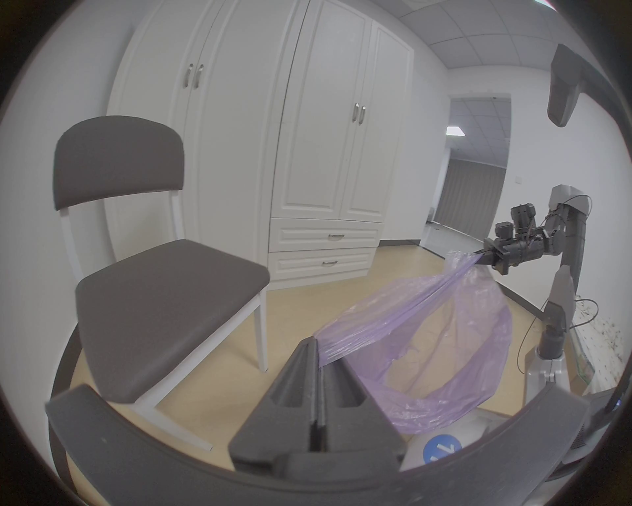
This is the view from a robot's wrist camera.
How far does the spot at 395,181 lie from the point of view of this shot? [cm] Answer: 174.5 centimetres
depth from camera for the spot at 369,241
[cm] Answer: 116.8 centimetres
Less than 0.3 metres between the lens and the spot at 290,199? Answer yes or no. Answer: No
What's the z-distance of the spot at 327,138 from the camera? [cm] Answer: 74.3 centimetres
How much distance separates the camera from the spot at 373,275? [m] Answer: 1.368 metres
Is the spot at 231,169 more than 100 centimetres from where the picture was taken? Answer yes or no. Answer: No
